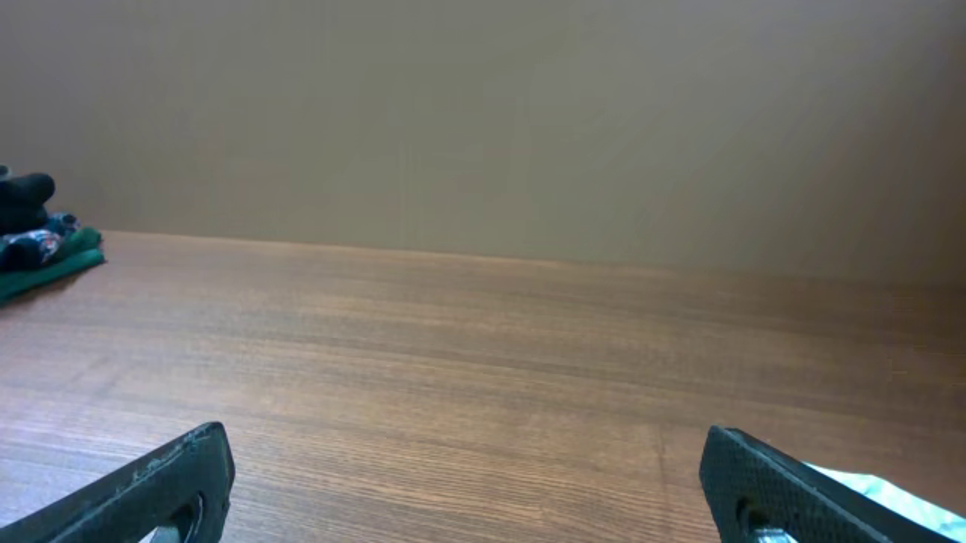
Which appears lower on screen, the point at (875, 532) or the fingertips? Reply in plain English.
The point at (875, 532) is lower in the picture.
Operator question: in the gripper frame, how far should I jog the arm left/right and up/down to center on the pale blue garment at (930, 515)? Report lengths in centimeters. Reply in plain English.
Move 25.9 cm to the right and 17.3 cm down.
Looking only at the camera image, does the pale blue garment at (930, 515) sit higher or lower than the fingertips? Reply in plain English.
The pale blue garment at (930, 515) is lower in the camera image.
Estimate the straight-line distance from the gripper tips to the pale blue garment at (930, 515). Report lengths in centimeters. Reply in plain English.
Something like 33.6 cm.
